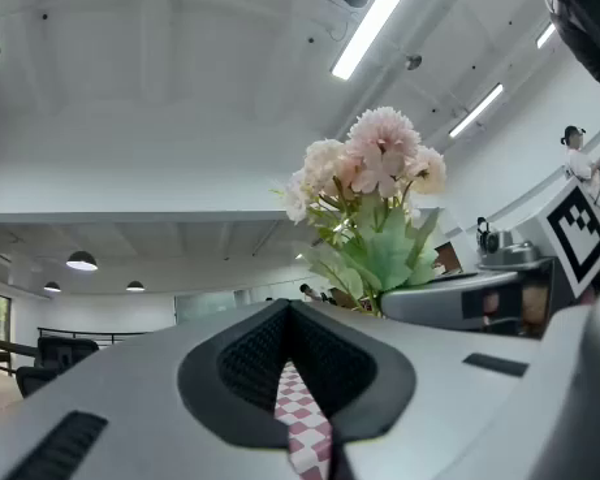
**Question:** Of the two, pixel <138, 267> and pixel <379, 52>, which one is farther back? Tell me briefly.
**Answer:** Pixel <138, 267> is the farther one.

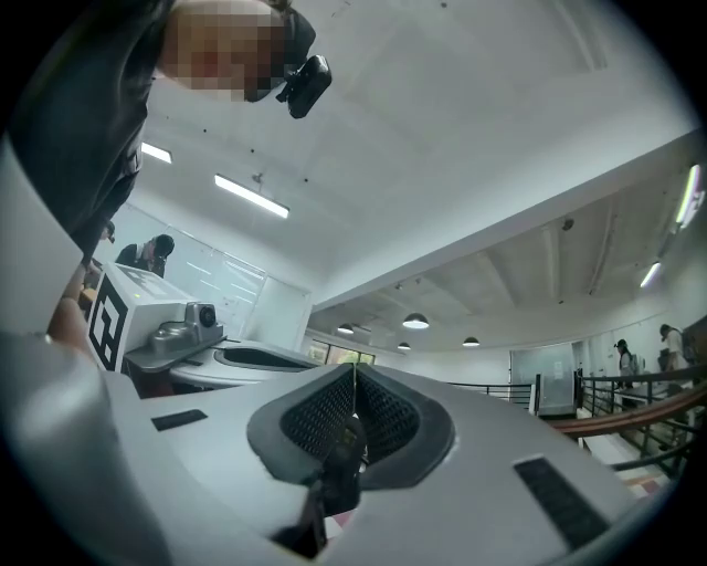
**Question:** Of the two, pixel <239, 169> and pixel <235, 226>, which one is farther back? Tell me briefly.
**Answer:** Pixel <235, 226> is the farther one.

